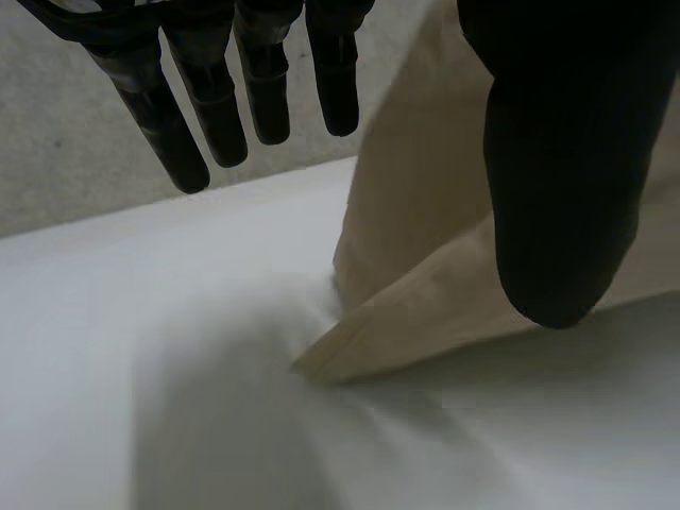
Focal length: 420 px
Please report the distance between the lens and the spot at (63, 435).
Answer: 27.6 centimeters
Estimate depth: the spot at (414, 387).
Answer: 32.2 centimeters
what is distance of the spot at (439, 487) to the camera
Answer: 25.8 centimeters
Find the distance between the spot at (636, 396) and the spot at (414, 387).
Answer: 17.3 centimeters
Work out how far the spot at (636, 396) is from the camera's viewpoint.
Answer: 32.1 centimeters
